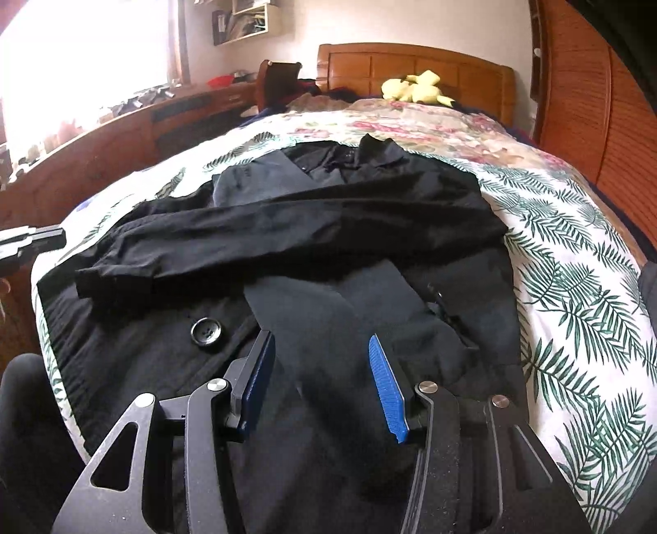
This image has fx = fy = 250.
Could you estimate how far the surface at (481, 315) is from the camera? Round it. 17 cm
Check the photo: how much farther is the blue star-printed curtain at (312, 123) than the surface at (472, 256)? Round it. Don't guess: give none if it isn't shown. none
Find a wooden headboard. Give the pixel, then the depth in cm. Don't guess: give none if it isn't shown. (410, 66), 125 cm
What's the range from the camera to the surface at (430, 295)? Round it. 18 cm
